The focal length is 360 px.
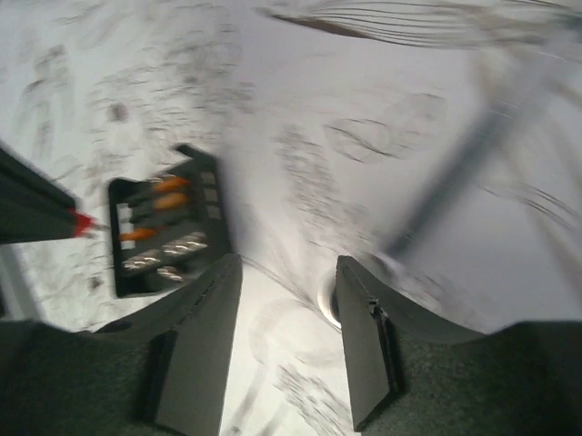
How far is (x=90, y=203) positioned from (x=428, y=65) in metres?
0.298

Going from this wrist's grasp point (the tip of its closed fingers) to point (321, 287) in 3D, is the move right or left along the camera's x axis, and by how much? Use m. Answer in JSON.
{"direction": "right", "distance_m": 0.022}

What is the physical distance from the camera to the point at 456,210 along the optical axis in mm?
186

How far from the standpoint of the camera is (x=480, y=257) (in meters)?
0.178

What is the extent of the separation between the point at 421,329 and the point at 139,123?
0.303 m

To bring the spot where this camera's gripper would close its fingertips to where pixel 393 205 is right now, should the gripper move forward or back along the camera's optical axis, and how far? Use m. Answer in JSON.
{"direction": "forward", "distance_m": 0.052}

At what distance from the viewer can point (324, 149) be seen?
0.740 feet

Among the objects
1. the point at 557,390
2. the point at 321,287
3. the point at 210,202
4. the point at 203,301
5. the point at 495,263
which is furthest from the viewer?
the point at 210,202

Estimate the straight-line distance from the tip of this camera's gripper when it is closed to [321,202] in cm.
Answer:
8.1

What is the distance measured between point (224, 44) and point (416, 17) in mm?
144

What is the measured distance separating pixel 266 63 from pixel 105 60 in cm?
19.0

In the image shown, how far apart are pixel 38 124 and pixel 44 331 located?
44.5 cm

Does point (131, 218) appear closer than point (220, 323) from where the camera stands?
No

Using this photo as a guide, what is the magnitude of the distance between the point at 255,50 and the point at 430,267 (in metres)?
0.194

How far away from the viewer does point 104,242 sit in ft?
1.008

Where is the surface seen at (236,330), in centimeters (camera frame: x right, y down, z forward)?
(-3.8, 7.3, 23.5)

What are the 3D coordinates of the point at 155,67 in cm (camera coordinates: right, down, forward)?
(-12.0, -13.3, 30.9)

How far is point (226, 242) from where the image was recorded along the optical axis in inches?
9.38

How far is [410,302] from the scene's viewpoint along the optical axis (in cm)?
9.5

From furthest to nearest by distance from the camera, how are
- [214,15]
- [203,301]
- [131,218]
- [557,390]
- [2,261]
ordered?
[2,261]
[214,15]
[131,218]
[203,301]
[557,390]

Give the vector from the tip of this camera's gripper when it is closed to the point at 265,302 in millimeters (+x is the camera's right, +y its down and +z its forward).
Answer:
(-13, 35, 80)

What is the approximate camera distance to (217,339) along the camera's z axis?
0.325 feet

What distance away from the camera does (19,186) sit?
14.7cm

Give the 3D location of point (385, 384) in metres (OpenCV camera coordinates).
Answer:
(0.020, 0.037, 0.080)

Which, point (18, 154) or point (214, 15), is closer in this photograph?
point (214, 15)

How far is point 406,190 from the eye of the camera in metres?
0.199

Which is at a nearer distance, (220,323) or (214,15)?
(220,323)
